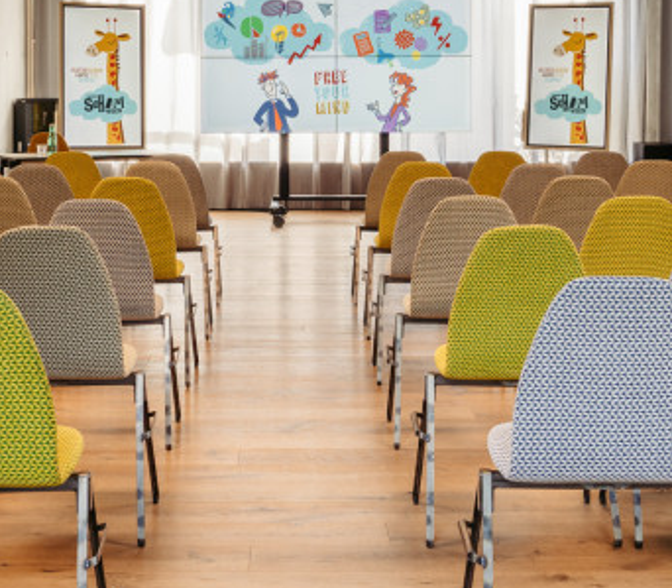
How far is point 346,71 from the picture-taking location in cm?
1279

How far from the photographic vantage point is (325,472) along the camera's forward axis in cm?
481

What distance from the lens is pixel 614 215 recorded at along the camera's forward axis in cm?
488

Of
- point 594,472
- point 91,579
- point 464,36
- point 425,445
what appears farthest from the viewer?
point 464,36

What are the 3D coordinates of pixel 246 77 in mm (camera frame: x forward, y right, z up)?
(12659, -892, 2155)

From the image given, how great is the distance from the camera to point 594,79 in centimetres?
1351

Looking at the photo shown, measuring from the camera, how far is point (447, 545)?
4.04 meters

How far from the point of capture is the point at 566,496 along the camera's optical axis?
4614 mm

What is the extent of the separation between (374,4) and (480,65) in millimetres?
2406

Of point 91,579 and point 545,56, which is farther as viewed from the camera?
point 545,56

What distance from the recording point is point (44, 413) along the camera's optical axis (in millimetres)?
2806

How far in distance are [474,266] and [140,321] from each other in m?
1.66

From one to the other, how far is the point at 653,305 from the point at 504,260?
103 centimetres

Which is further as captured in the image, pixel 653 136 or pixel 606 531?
pixel 653 136

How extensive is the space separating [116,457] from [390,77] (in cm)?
836

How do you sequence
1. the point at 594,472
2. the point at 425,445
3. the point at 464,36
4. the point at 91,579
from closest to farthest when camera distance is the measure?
the point at 594,472
the point at 91,579
the point at 425,445
the point at 464,36

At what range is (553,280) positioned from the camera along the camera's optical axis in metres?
3.87

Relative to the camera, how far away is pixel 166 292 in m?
9.02

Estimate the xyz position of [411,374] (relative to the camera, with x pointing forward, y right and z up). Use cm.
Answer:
(660, 38, -40)

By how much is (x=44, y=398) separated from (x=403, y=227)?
11.3 ft

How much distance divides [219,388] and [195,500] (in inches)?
68.1

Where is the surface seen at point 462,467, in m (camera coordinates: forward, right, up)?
(4.91, 0.47, -0.64)

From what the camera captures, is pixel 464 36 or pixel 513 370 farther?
pixel 464 36
